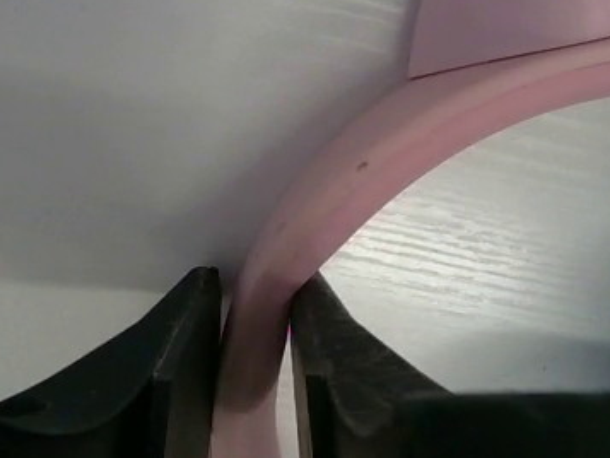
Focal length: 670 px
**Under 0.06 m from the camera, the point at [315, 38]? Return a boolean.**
false

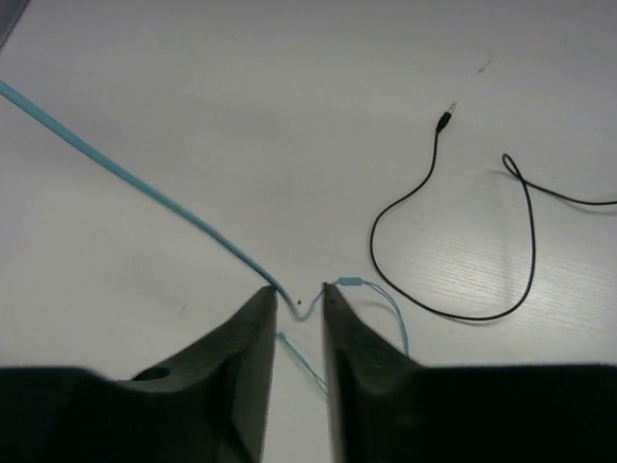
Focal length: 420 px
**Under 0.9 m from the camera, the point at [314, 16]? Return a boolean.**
true

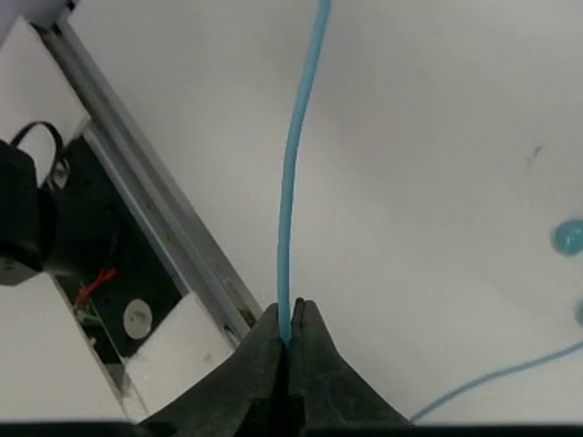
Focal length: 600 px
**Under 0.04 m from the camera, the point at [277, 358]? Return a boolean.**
false

